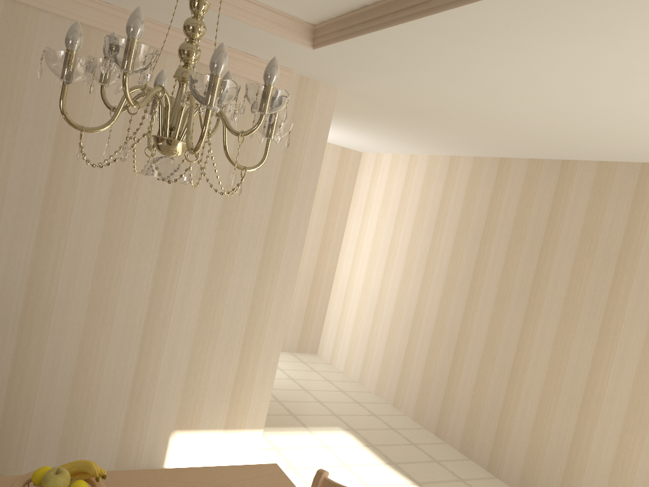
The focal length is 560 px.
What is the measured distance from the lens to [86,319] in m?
3.05

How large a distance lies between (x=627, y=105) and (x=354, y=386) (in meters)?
4.06

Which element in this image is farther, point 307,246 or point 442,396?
point 307,246

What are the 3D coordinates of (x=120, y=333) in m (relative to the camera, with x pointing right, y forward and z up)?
(-1.14, 3.15, -0.50)

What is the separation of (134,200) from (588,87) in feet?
7.61

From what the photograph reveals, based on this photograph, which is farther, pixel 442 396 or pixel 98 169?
pixel 442 396

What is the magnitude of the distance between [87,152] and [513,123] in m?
2.48

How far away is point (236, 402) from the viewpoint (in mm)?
3572

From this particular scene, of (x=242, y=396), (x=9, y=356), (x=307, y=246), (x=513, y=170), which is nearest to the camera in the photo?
(x=9, y=356)

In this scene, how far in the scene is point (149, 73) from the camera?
3.45 ft

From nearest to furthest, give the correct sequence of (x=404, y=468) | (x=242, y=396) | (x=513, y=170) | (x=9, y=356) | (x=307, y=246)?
(x=9, y=356) < (x=242, y=396) < (x=404, y=468) < (x=513, y=170) < (x=307, y=246)

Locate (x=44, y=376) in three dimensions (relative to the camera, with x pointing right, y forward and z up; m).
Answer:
(-1.49, 2.99, -0.71)

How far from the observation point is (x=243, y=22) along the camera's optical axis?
263 cm

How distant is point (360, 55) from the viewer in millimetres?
2745

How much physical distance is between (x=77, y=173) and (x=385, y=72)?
1688mm

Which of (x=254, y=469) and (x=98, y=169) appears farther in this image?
(x=98, y=169)

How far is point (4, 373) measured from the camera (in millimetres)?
2891

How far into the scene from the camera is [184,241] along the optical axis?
3.24 metres

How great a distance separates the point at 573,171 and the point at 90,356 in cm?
353

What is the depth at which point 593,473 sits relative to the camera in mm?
3706

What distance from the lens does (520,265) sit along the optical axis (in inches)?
176

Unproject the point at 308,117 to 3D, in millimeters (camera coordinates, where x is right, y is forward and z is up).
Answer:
(-97, 3506, 785)

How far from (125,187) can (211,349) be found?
1099 millimetres
